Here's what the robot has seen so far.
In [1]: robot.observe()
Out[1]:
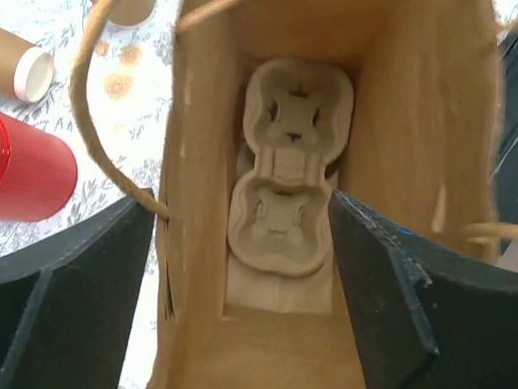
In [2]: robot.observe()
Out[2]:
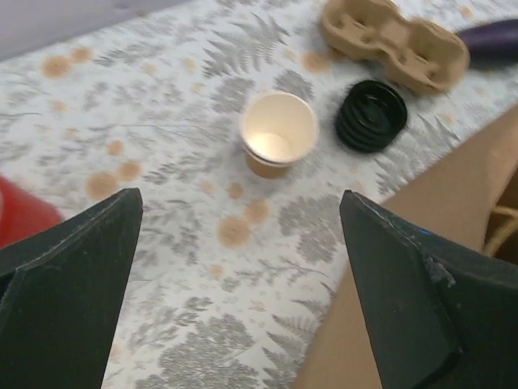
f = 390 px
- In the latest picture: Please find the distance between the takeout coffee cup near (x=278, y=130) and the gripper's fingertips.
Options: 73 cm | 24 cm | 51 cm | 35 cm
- 35 cm
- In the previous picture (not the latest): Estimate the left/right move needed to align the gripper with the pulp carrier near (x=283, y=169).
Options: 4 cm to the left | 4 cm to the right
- 4 cm to the right
